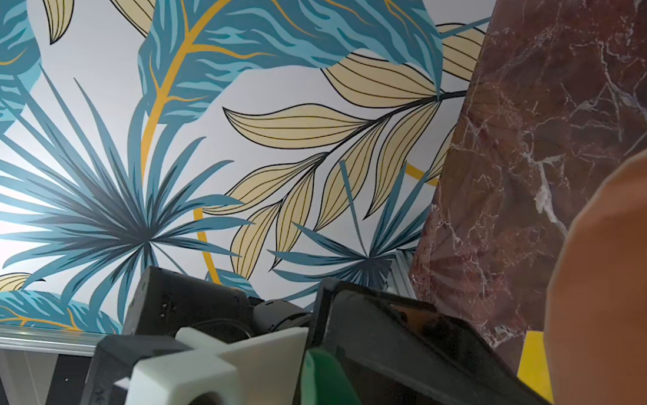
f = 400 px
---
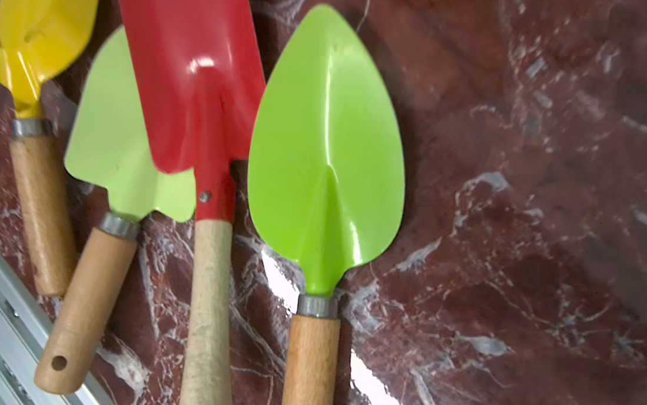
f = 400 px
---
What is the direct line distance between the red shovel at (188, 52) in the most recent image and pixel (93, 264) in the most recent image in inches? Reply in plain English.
About 4.3 inches.
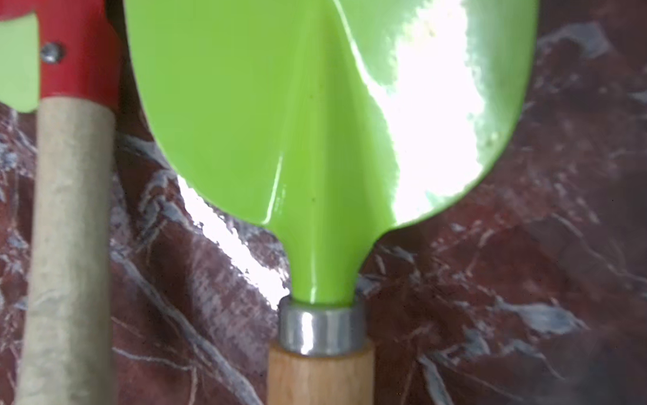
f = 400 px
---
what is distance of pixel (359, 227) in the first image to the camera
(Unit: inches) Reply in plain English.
I'd estimate 28.5 inches.
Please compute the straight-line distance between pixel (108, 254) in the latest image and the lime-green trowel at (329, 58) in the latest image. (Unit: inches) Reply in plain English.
Best guess: 2.8 inches.
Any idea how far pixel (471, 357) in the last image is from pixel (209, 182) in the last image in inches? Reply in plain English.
Roughly 3.2 inches.
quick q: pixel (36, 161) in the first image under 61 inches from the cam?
Yes
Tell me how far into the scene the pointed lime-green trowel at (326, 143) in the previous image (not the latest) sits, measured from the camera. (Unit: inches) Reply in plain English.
Around 7.1 inches.
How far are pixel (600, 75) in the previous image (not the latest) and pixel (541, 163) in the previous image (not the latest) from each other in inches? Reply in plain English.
Looks like 1.4 inches.
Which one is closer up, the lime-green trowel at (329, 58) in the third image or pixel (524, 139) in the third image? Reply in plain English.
Looks like the lime-green trowel at (329, 58) in the third image.
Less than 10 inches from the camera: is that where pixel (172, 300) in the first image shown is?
Yes
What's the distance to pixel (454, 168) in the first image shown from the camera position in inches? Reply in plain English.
Maybe 22.3 inches.
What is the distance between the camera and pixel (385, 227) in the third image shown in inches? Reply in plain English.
Pixel (385, 227) in the third image shown sits about 3.2 inches away.
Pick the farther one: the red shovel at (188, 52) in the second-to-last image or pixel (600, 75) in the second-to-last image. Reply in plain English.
The red shovel at (188, 52) in the second-to-last image is deeper.
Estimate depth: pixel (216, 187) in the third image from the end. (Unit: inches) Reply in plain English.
Roughly 26.2 inches from the viewpoint.
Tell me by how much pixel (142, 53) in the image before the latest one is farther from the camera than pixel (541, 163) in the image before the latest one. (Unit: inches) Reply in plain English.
Roughly 1.5 inches.
